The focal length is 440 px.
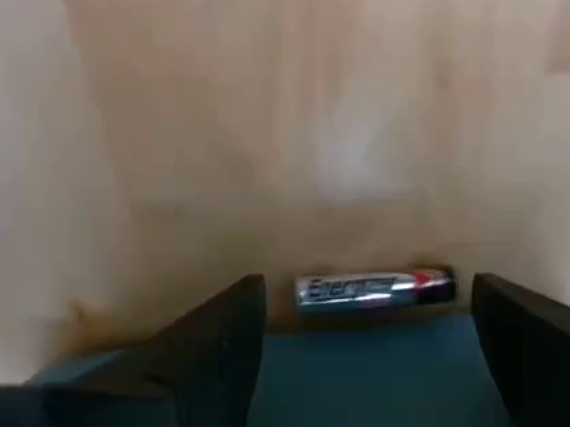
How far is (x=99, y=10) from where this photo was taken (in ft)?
0.272

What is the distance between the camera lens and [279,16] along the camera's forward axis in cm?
8.4

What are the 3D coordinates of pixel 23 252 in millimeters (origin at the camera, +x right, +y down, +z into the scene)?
(-63, 9, 113)

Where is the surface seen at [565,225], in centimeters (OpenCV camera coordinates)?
(7.7, 0.3, 11.4)

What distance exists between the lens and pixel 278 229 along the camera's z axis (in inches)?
4.39

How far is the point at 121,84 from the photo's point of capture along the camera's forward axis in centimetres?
9.1

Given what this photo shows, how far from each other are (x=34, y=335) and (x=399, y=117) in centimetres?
11.5

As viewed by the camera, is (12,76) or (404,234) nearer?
(12,76)

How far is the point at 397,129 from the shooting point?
0.318 ft

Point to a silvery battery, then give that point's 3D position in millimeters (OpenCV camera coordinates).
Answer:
[370,290], at (23, 21, 117)

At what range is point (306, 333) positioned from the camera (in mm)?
128

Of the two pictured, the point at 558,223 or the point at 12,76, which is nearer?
the point at 12,76

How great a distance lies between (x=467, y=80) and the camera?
9.1cm

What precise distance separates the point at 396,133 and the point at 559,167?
0.146 feet

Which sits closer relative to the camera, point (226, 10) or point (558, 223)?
point (226, 10)

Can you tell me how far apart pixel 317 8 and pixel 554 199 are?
7.8 centimetres

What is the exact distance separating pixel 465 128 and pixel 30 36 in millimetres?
89

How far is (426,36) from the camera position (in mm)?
86
